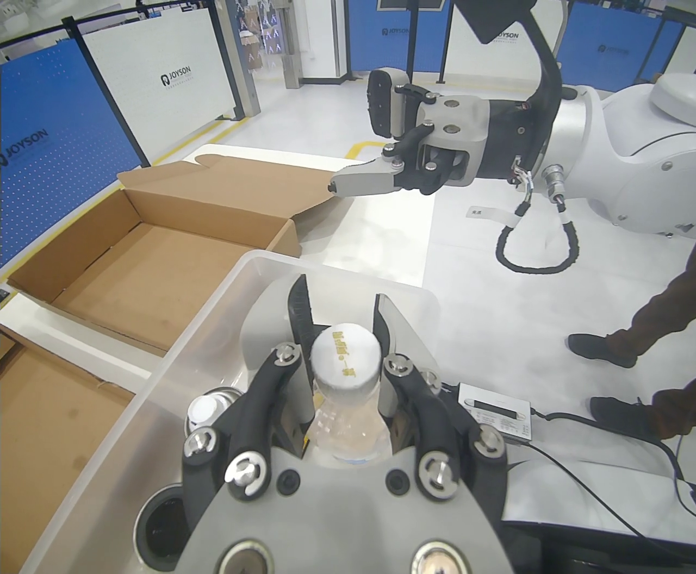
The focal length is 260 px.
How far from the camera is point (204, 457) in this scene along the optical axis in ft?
0.222

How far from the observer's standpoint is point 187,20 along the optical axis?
2058 millimetres

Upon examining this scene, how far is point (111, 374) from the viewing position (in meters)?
0.289

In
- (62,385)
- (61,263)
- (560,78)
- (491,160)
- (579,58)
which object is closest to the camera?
(560,78)

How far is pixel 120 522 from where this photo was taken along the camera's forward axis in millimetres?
172

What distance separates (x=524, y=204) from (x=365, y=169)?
110mm

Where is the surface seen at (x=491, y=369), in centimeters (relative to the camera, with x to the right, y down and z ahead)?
(57.9, 27.6, 100.1)

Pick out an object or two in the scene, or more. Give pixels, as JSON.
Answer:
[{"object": "clear bottle", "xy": [345, 359]}, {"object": "clear plastic bin", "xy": [206, 320]}]

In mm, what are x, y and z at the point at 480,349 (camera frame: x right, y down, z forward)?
(563, 207, 1060)

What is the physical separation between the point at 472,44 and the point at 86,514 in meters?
4.910

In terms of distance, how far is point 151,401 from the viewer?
0.609 feet

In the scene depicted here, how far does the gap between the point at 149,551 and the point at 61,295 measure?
39.6cm

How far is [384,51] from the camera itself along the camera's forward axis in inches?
139.63

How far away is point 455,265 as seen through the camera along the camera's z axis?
137.6 cm

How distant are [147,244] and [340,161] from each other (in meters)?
0.422

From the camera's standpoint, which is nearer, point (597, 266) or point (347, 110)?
point (597, 266)

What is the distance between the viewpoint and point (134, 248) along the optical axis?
0.416 m

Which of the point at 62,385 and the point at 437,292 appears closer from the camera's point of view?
the point at 62,385
